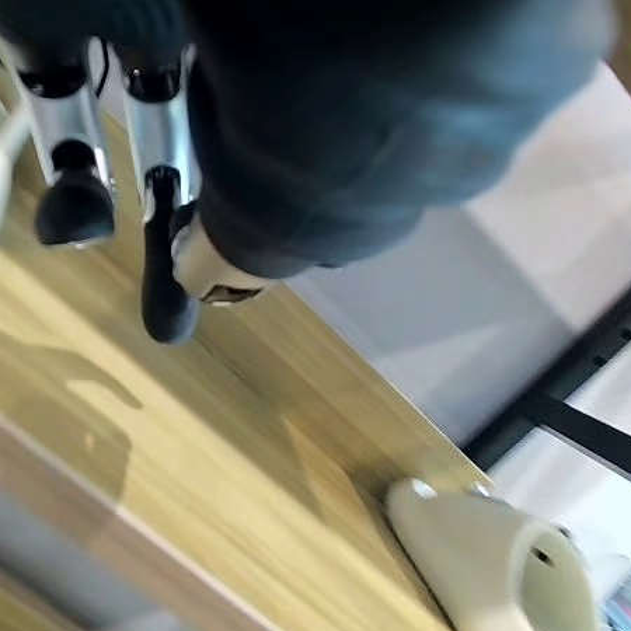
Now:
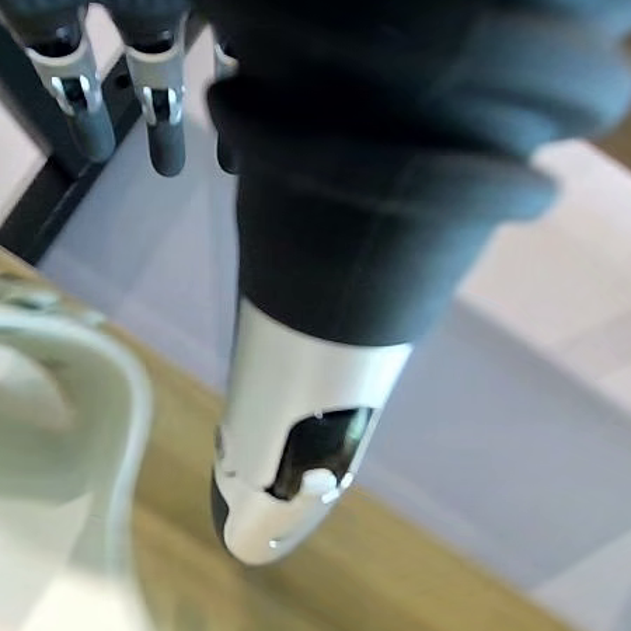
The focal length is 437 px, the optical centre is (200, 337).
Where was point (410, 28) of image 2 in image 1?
on the gripper
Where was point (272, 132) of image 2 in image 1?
on the gripper
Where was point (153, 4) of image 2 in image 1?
on the gripper
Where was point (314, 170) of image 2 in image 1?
on the gripper
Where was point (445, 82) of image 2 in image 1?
on the gripper
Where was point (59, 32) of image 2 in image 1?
on the gripper
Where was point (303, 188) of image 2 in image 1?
on the gripper
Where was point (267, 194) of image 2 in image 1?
on the gripper
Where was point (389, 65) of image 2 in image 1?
on the gripper
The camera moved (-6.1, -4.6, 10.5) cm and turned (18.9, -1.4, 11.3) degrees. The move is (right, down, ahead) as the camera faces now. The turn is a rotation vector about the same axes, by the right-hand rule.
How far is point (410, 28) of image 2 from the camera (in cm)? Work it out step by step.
Match in image 1: it moves with the camera, so can't triangulate
Depth by eye ≈ 4.6 cm
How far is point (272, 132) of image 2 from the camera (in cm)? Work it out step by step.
Match in image 1: it moves with the camera, so can't triangulate
Depth by eye ≈ 5.8 cm
